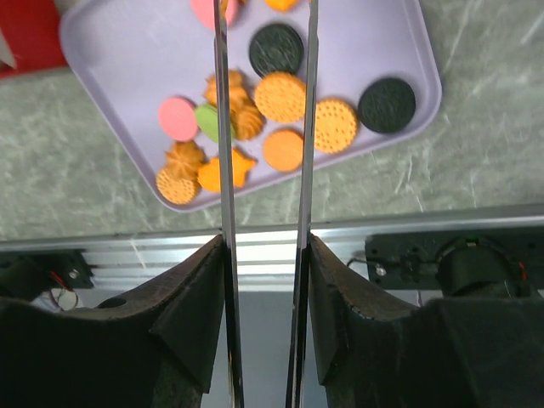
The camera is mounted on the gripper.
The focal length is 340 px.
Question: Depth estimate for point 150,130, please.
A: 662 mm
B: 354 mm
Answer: B: 354 mm

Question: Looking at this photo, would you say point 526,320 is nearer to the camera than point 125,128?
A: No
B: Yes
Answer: B: Yes

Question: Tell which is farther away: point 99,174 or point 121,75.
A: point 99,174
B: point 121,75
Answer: A: point 99,174

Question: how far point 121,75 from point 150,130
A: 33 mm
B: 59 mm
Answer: B: 59 mm

